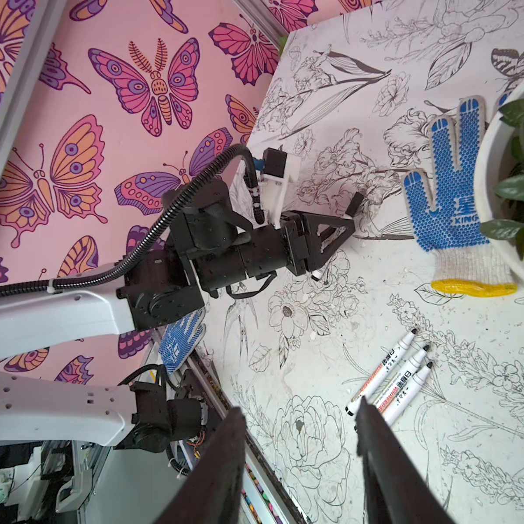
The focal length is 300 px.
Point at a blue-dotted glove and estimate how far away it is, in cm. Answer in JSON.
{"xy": [472, 271], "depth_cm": 30.1}
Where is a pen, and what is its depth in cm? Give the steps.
Pixel: (391, 361)
Endpoints: (348, 413), (416, 328)
Span in pixels = sqrt((416 - 348)^2 + (413 - 328)^2) = 109 px
Actual span: about 13.2 cm
Depth = focal length * actual span / span in pixels = 300 * 13.2 / 109 = 36.3 cm
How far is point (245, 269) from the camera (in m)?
0.355
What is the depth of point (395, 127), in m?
0.424
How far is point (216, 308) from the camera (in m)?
0.618
